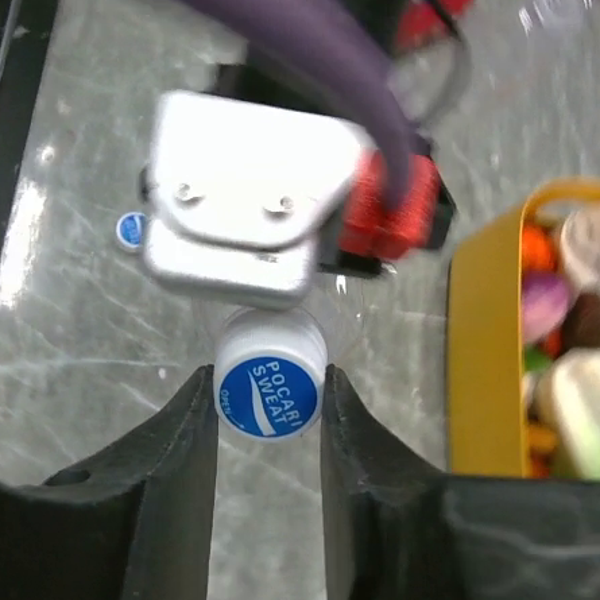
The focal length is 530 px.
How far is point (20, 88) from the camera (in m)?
0.421
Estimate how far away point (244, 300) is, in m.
0.128
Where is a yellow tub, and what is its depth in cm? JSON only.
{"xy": [487, 417], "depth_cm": 42.0}
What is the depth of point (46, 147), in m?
0.419
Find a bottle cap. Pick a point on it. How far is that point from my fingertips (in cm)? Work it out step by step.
Where the fingertips would meet: at (270, 379), depth ≈ 14.9 cm
Bottle cap: at (271, 353), depth ≈ 12.2 cm
Ahead = object depth - fingertip depth = 12.2 - 14.9 = -2.7 cm
Right of the fingertips ≈ 0.1 cm
Down from the fingertips ≈ -0.9 cm
Distance = √(ahead² + right² + down²) = √((-2.7)² + 0.1² + (-0.9)²) = 2.8 cm
